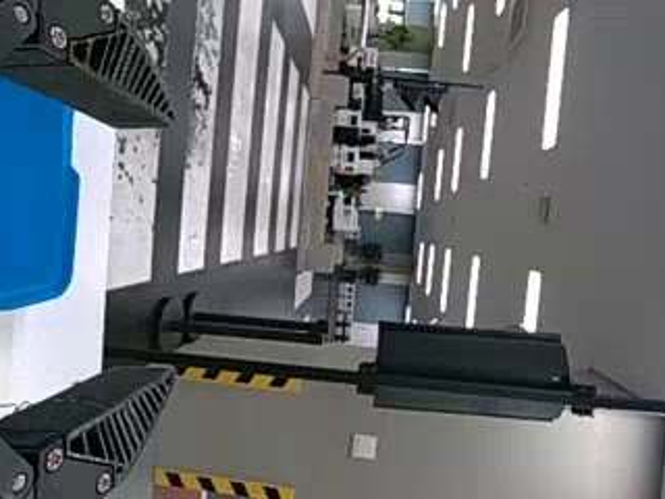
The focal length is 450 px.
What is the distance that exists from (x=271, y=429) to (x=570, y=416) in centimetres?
158.1

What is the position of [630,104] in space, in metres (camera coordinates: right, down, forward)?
(1.976, -0.959, 2.930)

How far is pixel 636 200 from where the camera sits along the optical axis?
9.034 feet

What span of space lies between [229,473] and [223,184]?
6.291 ft

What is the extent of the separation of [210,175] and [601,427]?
8.957 ft

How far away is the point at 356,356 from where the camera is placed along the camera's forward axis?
2.896 meters

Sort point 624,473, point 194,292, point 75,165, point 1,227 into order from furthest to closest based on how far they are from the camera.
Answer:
1. point 194,292
2. point 624,473
3. point 75,165
4. point 1,227

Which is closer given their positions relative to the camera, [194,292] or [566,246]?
[194,292]

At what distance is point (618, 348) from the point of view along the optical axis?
279.4cm

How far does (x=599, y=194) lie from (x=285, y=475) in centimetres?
284.7

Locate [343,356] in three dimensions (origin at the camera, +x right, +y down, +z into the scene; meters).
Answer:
(0.073, 0.684, 2.876)

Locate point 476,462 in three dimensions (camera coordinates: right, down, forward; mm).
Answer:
(762, 1127, 2358)

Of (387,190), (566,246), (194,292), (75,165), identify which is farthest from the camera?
(387,190)

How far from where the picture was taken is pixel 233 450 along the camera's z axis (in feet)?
8.153

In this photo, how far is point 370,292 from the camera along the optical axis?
44.888 feet

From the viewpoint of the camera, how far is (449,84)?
22.253 ft

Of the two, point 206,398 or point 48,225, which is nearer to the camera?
point 48,225

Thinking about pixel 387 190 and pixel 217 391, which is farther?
pixel 387 190

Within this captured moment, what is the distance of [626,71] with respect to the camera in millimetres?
3008

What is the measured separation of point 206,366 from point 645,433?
2.212 metres

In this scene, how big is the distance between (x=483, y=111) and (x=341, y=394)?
5.992m

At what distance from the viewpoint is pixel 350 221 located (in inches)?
386.10

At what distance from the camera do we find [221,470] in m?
2.494
